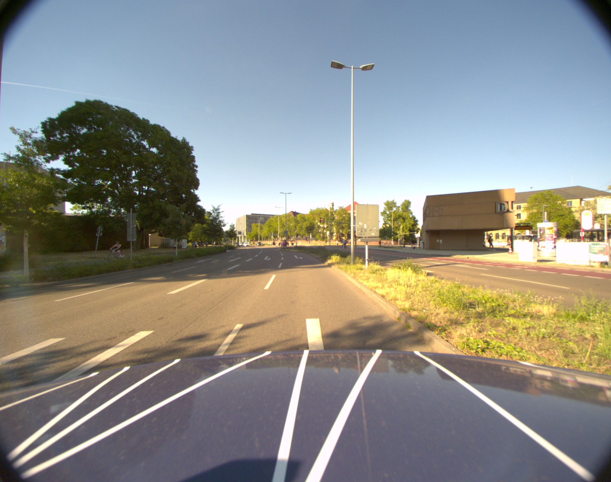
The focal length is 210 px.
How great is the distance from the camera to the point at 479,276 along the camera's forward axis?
31.8 ft

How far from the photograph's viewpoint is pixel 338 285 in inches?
313

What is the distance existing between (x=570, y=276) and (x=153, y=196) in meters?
36.2

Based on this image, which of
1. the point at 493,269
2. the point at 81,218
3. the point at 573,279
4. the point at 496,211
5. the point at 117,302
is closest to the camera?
the point at 117,302

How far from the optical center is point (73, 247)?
27.7 metres

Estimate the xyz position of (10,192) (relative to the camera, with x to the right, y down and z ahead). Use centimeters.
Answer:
(-1064, -184, 770)

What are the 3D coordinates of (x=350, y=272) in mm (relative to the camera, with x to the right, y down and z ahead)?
(2049, 1369, 10112)

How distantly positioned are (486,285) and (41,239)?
141ft

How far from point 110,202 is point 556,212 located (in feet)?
406

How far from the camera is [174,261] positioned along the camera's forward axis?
18497 millimetres

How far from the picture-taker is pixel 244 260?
1998cm

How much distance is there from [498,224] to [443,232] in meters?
6.41

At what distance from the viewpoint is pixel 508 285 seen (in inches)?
309

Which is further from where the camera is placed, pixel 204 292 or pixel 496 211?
pixel 496 211

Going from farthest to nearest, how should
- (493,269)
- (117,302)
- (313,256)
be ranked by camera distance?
(313,256) > (493,269) > (117,302)

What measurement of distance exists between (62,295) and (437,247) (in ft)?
122

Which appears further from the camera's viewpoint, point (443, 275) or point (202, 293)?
point (443, 275)

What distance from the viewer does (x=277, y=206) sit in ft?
222

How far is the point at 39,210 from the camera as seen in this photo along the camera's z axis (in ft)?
29.1

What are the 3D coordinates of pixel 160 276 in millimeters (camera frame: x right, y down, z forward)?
(-7859, 1799, 11546)

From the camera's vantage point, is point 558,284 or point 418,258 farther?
point 418,258

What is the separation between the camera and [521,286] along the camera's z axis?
7.72 metres

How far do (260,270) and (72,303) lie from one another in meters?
7.79
